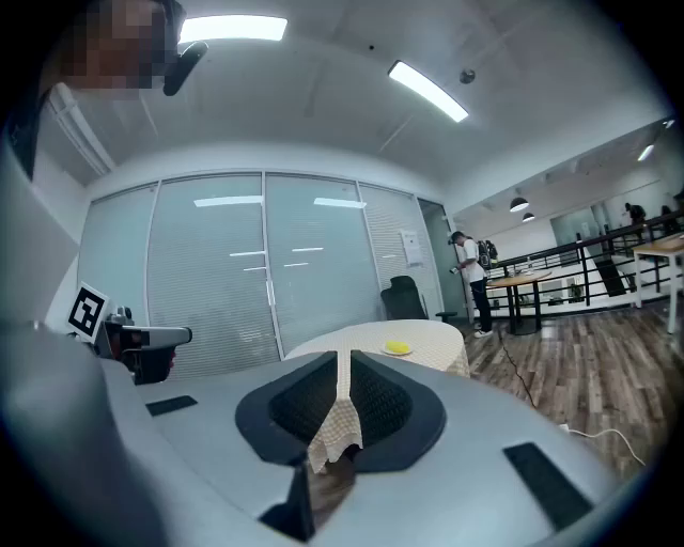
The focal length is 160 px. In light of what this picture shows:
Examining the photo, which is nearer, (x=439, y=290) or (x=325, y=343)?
(x=325, y=343)

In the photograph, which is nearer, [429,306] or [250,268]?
[250,268]

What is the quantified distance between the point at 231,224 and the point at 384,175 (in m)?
2.076

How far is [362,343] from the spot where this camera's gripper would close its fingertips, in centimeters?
88.3

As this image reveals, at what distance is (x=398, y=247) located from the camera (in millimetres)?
1951

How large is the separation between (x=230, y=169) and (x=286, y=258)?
1.092m

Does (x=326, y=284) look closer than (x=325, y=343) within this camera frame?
No

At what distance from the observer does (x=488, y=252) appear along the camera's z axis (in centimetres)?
182.8

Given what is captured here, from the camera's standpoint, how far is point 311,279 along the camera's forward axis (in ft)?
4.679

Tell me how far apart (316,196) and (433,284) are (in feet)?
6.275

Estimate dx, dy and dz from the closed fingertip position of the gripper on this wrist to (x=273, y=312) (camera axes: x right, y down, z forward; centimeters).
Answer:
(-56.3, 27.2, 112.5)

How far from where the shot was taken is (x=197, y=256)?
1041 mm

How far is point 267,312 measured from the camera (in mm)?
1216

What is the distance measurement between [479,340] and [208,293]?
10.149ft

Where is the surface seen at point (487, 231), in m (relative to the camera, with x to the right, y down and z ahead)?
(2.781, -0.796, 2.453)

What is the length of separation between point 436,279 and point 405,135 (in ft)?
7.855

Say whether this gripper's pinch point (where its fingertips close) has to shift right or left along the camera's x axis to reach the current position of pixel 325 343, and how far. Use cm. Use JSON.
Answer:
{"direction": "left", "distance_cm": 11.3}

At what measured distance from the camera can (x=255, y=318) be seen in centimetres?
116.6

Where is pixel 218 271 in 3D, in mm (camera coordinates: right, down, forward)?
(-996, -5, 1104)

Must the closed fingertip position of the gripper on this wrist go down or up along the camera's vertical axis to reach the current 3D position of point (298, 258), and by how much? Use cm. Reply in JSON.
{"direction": "up", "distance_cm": 18.3}

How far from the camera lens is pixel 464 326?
2.403 meters

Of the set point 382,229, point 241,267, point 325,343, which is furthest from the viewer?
point 382,229

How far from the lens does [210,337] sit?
983 mm

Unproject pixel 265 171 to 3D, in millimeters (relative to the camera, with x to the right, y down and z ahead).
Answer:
(-786, -1023, 1387)

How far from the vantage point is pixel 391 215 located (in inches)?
79.65

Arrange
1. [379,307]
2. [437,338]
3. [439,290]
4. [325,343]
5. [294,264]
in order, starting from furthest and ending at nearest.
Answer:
1. [439,290]
2. [379,307]
3. [294,264]
4. [325,343]
5. [437,338]

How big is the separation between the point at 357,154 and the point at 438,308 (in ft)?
8.147
